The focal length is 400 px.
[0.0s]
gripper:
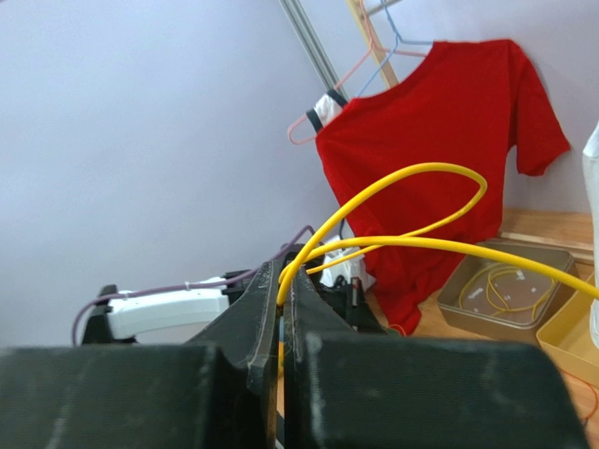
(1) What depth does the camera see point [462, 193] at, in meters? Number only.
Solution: 0.810
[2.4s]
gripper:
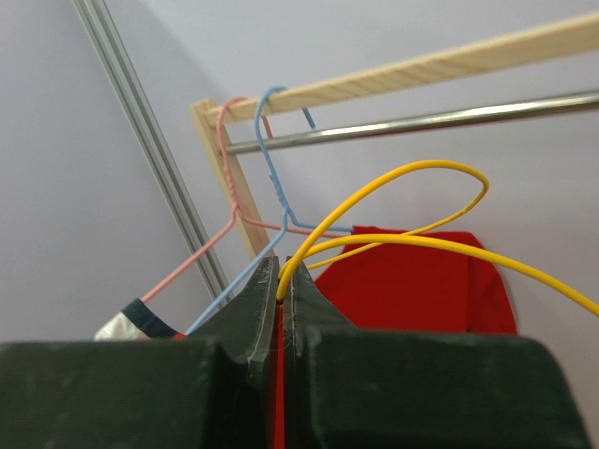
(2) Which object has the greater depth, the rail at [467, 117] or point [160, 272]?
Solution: point [160, 272]
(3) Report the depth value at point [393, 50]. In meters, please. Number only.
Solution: 0.399
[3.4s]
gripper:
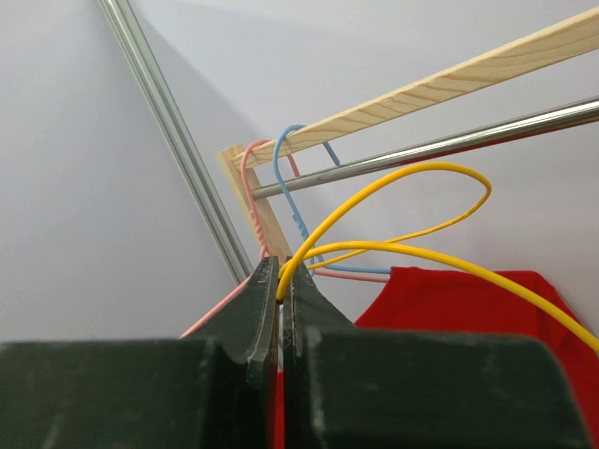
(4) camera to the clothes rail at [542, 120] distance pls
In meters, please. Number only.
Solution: 0.194
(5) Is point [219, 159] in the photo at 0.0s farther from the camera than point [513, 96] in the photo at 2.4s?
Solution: Yep
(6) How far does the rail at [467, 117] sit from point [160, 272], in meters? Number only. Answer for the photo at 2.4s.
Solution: 0.606
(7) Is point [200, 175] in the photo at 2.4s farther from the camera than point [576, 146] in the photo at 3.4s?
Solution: Yep
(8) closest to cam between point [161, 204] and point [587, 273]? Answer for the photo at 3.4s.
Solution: point [587, 273]
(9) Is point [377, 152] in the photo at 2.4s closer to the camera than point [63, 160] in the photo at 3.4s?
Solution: Yep
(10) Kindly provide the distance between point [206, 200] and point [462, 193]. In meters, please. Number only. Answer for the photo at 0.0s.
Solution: 0.578
